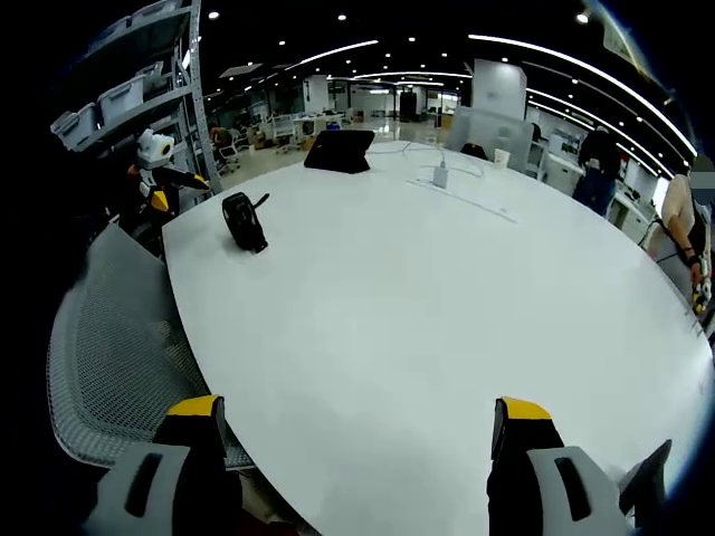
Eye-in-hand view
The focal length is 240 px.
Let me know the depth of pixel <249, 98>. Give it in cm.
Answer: approx. 396.3 cm
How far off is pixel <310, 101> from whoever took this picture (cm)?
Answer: approx. 449.5 cm
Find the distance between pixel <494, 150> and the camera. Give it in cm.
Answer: approx. 91.3 cm
